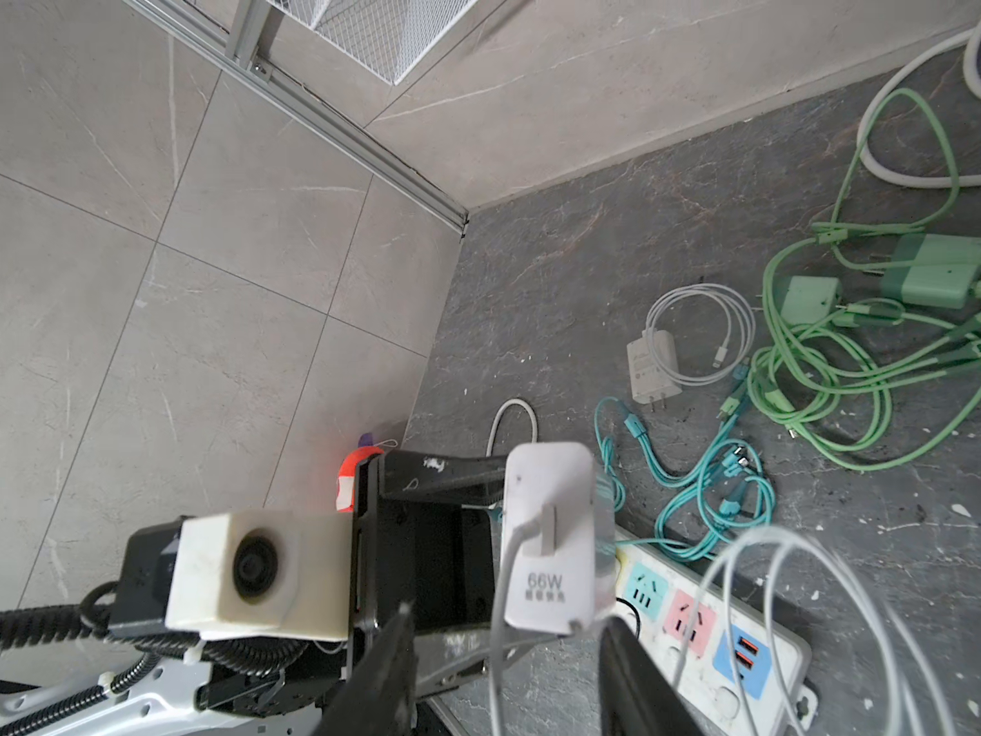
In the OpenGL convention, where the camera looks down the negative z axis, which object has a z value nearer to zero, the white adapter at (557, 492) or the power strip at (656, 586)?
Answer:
the white adapter
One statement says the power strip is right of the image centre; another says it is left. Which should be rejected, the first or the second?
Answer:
the second
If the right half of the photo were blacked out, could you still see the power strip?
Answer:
no
